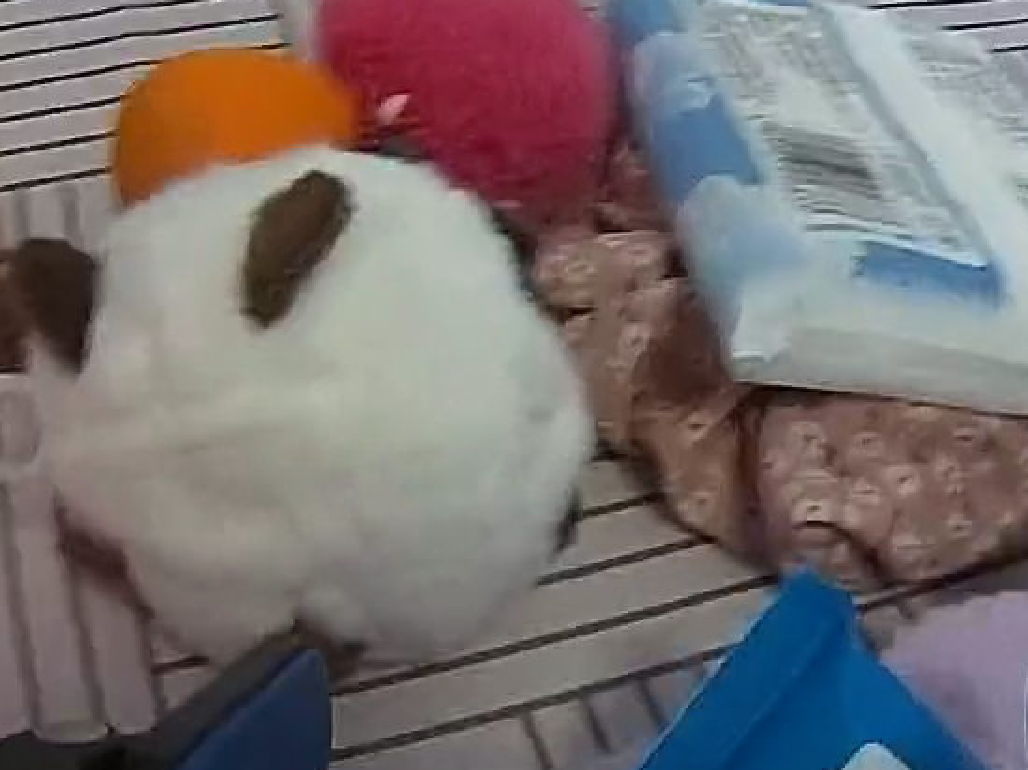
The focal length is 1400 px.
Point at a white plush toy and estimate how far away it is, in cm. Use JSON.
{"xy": [309, 402], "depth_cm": 17.4}
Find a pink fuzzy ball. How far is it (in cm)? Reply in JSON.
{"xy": [475, 64], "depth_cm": 26.8}
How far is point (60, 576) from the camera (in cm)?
21.5
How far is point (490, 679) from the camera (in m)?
0.221
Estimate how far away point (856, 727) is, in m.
0.160
